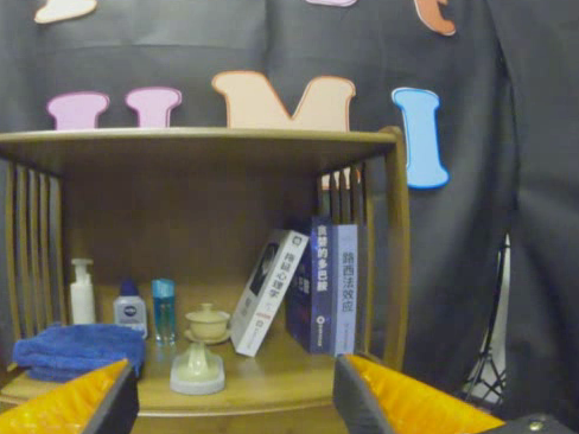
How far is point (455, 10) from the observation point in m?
1.119

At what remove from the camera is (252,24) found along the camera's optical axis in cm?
91.7

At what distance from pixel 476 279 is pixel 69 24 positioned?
1.395m

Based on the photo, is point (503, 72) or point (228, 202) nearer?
point (228, 202)

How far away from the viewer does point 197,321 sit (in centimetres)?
66.2

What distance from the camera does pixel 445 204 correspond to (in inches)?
39.57

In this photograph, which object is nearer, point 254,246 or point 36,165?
point 36,165

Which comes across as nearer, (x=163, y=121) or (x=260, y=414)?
(x=260, y=414)

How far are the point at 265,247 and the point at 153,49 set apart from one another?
2.039ft

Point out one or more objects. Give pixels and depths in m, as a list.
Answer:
- countertop (285, 383): 0.506 m

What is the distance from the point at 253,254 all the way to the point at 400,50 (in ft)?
2.649

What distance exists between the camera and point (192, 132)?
0.446 meters

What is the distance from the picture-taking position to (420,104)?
100.7 centimetres

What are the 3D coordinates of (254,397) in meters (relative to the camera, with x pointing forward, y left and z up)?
(0.456, 0.038, -0.271)

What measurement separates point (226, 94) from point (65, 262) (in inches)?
22.52

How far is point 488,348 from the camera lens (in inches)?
43.75

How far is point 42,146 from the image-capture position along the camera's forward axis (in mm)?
429

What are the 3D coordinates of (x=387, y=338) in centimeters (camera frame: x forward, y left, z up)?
(50.4, -14.0, -19.1)
